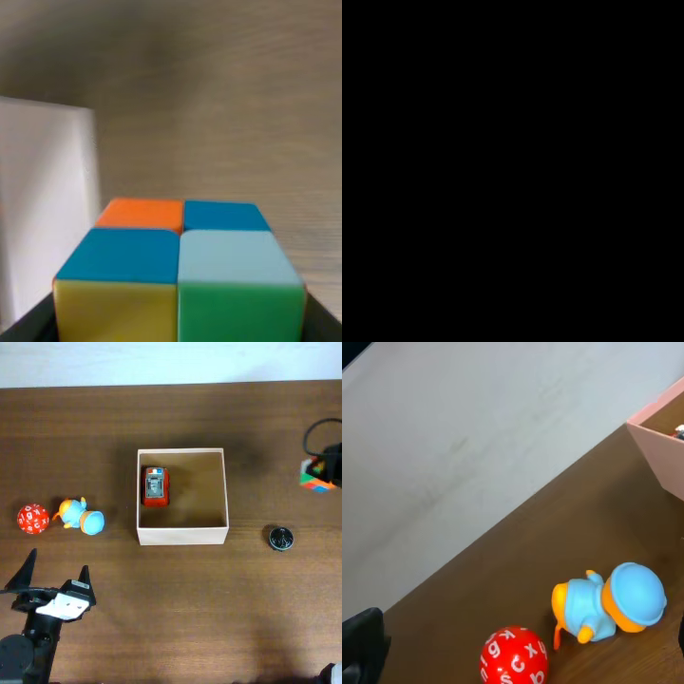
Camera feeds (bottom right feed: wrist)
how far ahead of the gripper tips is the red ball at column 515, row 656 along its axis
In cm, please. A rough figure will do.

11

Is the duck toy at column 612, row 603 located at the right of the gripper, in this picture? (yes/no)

yes

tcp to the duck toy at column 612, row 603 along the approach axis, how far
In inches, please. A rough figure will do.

5

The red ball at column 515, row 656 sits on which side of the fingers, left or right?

left

